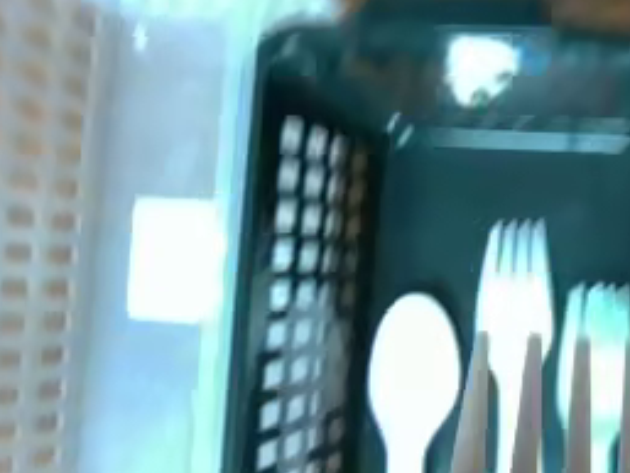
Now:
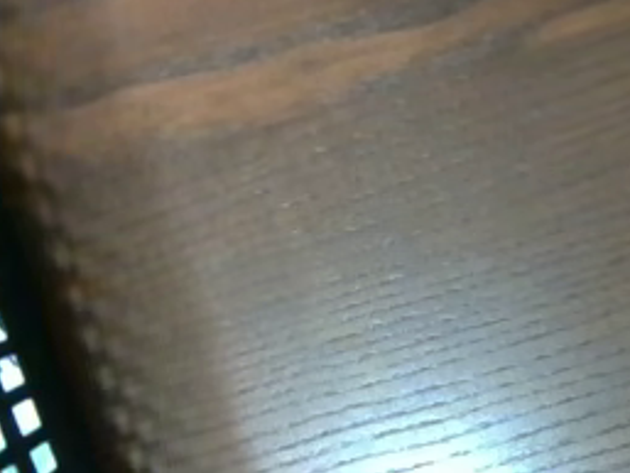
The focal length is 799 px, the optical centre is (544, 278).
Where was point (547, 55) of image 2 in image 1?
out of view
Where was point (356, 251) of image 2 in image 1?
out of view
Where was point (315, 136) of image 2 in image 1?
out of view
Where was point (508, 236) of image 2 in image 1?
out of view
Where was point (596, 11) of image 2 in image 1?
out of view
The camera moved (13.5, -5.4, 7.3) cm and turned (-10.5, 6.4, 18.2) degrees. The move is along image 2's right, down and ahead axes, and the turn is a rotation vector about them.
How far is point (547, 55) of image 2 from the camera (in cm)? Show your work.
Same point in image 1: out of view, so can't triangulate
Estimated depth ≈ 20.8 cm
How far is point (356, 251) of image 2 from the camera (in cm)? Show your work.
Same point in image 1: out of view, so can't triangulate
Estimated depth ≈ 21.8 cm
